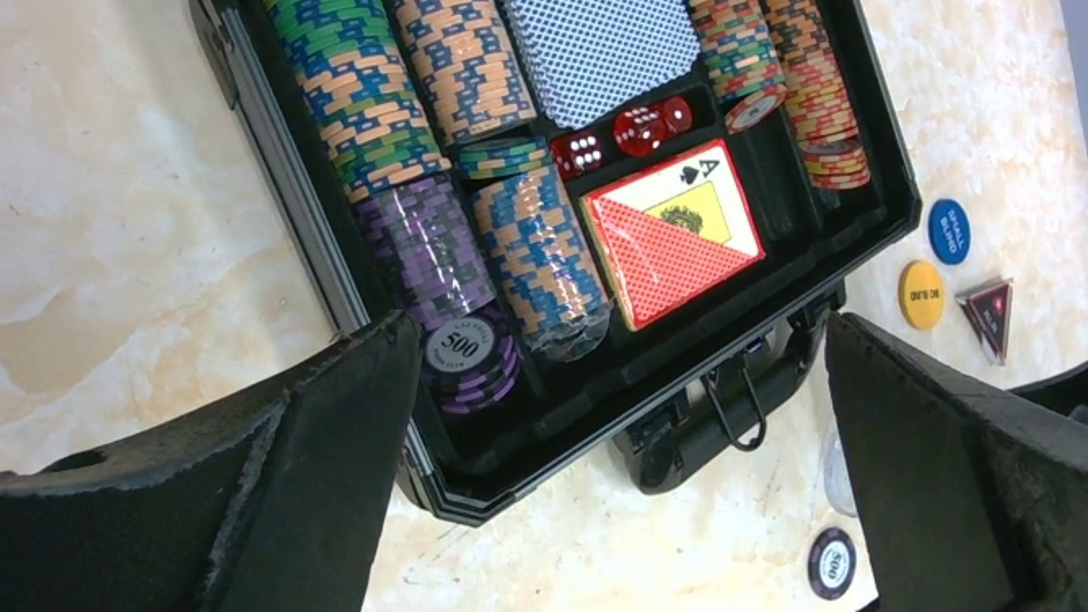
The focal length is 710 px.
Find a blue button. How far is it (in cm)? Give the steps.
Position in the image: (947, 223)
Endpoints: (949, 199), (949, 264)
Size in the image = 264 - 199 = 65 px
Real size ≈ 4.8 cm
Depth = focal length · real size / size in the image = 710 · 4.8 / 65 = 52.4 cm
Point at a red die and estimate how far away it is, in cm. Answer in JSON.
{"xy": [577, 153], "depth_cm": 31.1}
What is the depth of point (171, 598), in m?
0.068
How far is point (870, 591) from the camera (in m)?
0.432
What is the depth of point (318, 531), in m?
0.100
